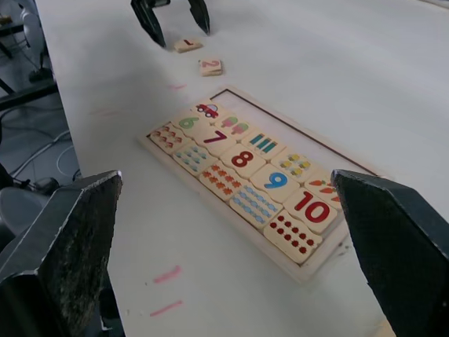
Q: What width must the gripper clear to close on the tile at (270, 180) (millimetres)? Tell me briefly.
A: The estimated width of the tile at (270, 180) is 33 mm.
